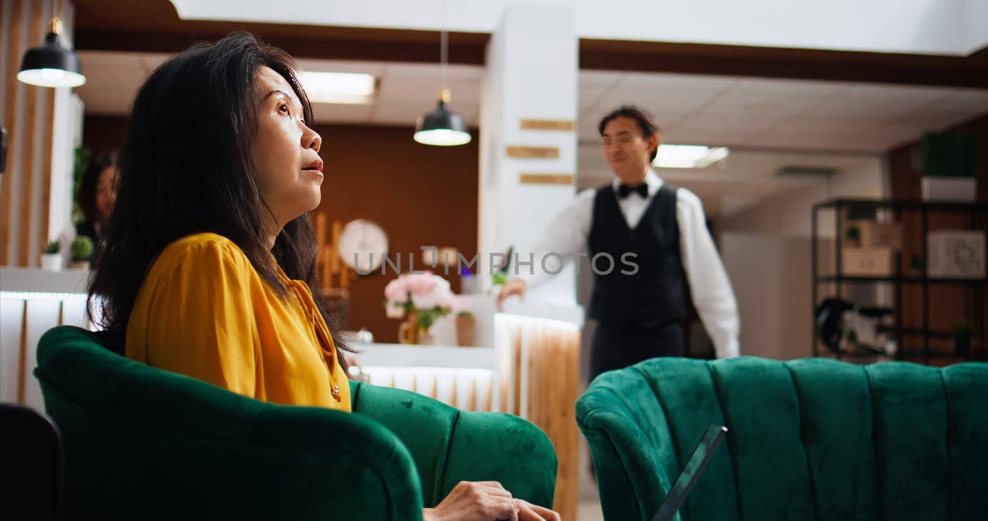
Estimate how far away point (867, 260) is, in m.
5.988
